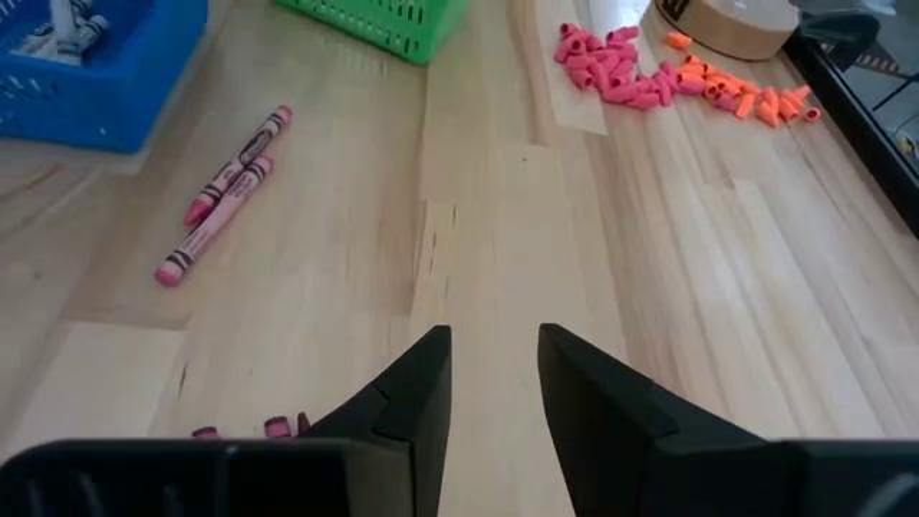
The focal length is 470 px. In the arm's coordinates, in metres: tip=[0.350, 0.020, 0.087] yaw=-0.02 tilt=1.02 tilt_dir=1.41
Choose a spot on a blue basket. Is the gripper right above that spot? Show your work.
Blue basket: pixel (88, 106)
Going straight down, the gripper lands at: (426, 451)
Offset right in the picture: about -0.160 m
Offset up in the picture: about 0.121 m
Picture right, in the arm's axes = (cos(yaw), sin(yaw)) = (cos(-0.02), sin(-0.02)) = (1.000, -0.020)
Picture up, in the arm's axes = (-sin(yaw), cos(yaw)) = (0.020, 1.000)
Move = offset right * picture right + offset up * picture up = -0.160 * (1.000, -0.020) + 0.121 * (0.020, 1.000) = (-0.158, 0.124) m
Target = tip + move = (0.350, 0.020) + (-0.158, 0.124) = (0.192, 0.144) m
Length of the move = sqrt((-0.158)^2 + 0.124^2) = 0.201 m
Lined up (within 0.02 m)? 0.201 >= 0.02, so no
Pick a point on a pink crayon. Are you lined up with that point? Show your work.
Pink crayon: pixel (180, 260)
Going straight down, the gripper lands at: (426, 451)
Offset right in the picture: about -0.112 m
Offset up in the picture: about 0.069 m
Picture right, in the arm's axes = (cos(yaw), sin(yaw)) = (cos(-0.02), sin(-0.02)) = (1.000, -0.020)
Picture up, in the arm's axes = (-sin(yaw), cos(yaw)) = (0.020, 1.000)
Move = offset right * picture right + offset up * picture up = -0.112 * (1.000, -0.020) + 0.069 * (0.020, 1.000) = (-0.111, 0.071) m
Target = tip + move = (0.350, 0.020) + (-0.111, 0.071) = (0.239, 0.091) m
Length of the move = sqrt((-0.111)^2 + 0.071^2) = 0.132 m
Lined up (within 0.02 m)? 0.132 >= 0.02, so no
